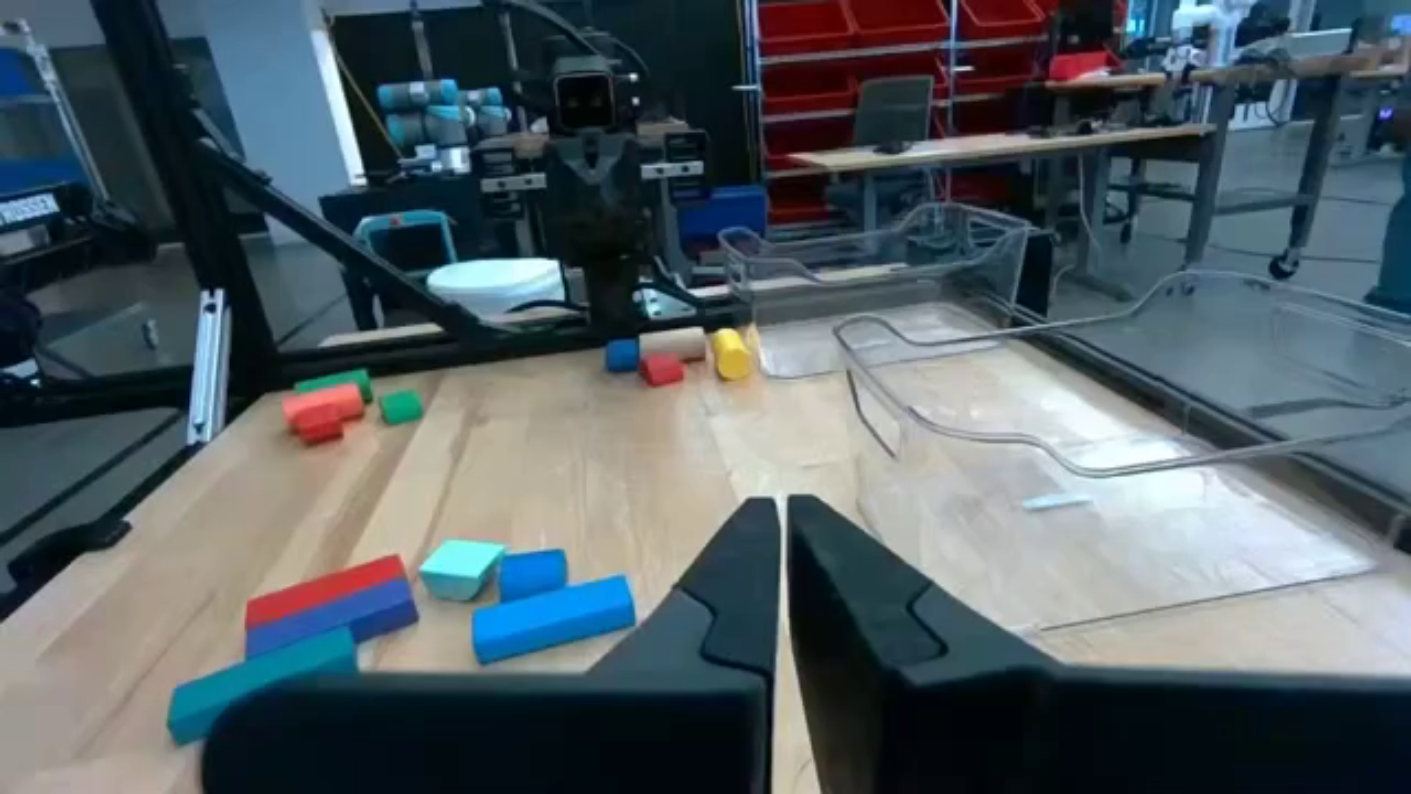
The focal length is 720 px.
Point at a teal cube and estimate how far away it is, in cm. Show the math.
Pixel: (457, 570)
Endpoints: (457, 598), (464, 541)
Span in the image = √((464 - 457)² + (598 - 541)²) = 57 px
Real span ≈ 3.2 cm
Depth = focal length × real span / span in the image = 720 × 3.2 / 57 = 40.4 cm
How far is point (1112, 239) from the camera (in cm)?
419.3
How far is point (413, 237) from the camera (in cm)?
239.0
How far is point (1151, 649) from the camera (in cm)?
30.2
